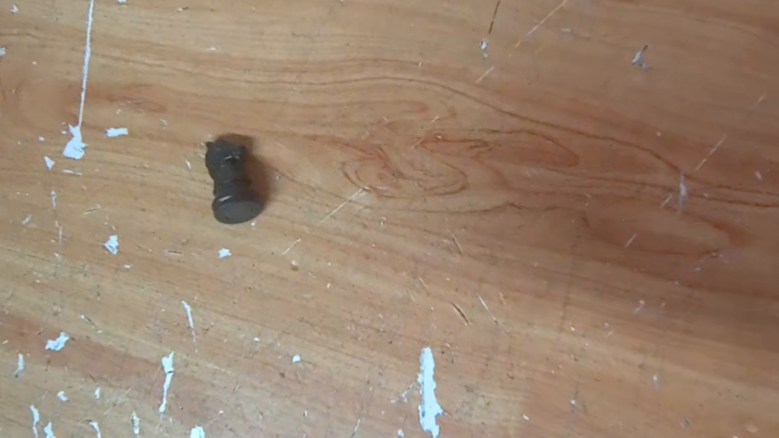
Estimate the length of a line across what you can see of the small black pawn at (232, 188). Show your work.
Actual size: about 3.2 cm
Edges: (221, 139), (241, 222)
Size in the image = sqrt((241 - 221)^2 + (222 - 139)^2) = 85 px
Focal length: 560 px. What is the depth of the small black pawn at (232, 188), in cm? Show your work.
Depth = focal length * actual size / size in the image = 560 * 3.2 / 85 = 21.1 cm
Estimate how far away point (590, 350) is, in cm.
18.3
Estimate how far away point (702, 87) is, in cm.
18.1
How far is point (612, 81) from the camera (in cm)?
18.8
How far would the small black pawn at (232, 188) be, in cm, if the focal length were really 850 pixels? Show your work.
Depth = focal length * actual size / size in the image = 850 * 3.2 / 85 = 32.0 cm
